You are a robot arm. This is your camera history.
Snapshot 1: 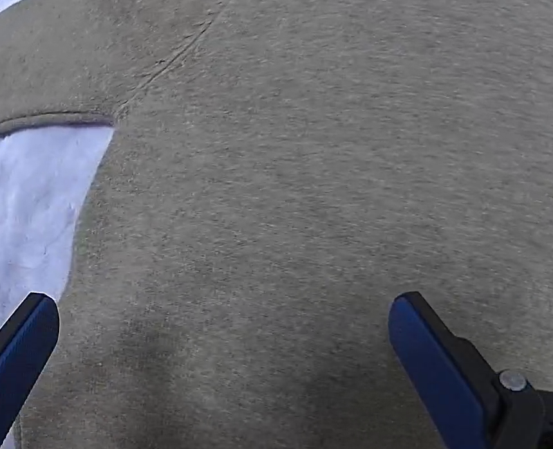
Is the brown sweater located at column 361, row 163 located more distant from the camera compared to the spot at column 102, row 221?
no
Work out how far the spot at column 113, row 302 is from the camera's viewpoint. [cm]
17.1
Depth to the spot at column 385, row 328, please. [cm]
14.0
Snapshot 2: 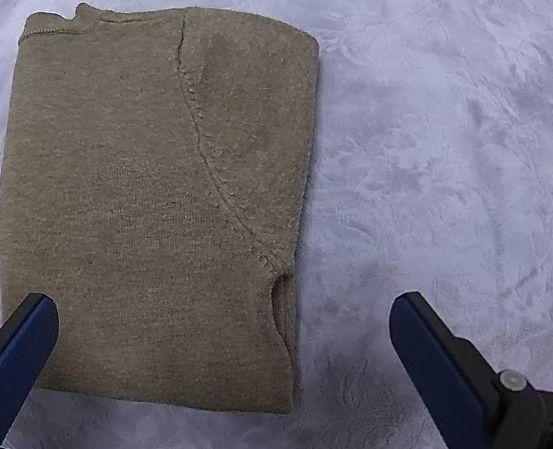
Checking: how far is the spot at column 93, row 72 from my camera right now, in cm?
24.4
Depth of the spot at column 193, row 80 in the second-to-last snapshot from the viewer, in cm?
18.2
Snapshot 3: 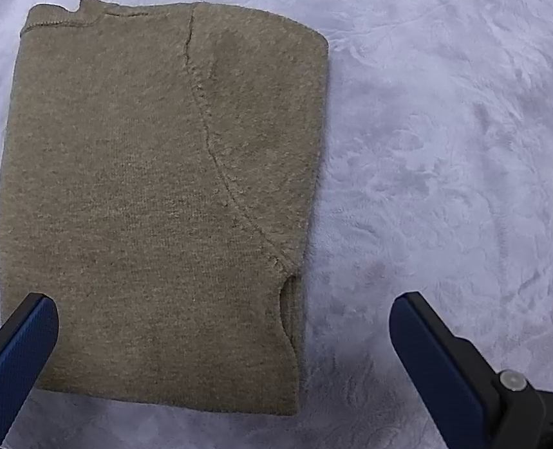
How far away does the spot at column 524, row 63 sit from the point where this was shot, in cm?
26.2
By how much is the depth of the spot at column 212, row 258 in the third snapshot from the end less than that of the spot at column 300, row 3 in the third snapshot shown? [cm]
11.6
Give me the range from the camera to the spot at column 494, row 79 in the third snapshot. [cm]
26.4
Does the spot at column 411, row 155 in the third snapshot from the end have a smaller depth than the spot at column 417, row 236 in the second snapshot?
yes
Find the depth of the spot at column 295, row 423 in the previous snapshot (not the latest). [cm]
25.4
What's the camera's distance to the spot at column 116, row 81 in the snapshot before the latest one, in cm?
24.2
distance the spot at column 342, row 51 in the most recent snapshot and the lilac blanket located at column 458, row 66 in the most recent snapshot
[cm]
9.4
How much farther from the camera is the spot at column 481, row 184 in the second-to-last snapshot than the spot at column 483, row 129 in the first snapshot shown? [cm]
11.7
